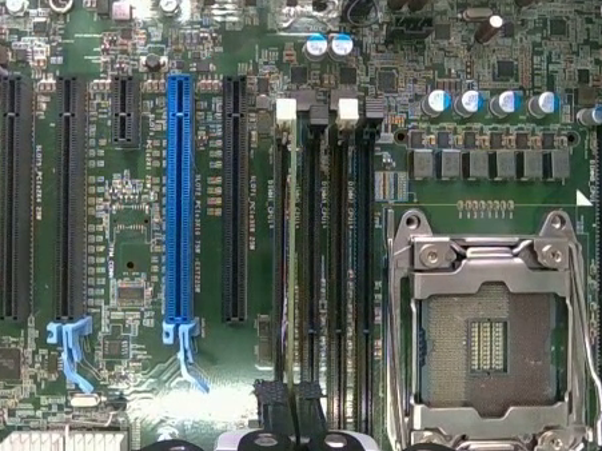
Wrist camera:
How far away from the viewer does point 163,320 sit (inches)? 7.8
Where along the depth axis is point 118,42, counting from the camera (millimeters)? 194
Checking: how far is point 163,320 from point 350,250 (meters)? 0.076
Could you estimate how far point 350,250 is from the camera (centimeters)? 20.2
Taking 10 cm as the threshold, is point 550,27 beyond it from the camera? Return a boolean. true
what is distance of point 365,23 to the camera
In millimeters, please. 202
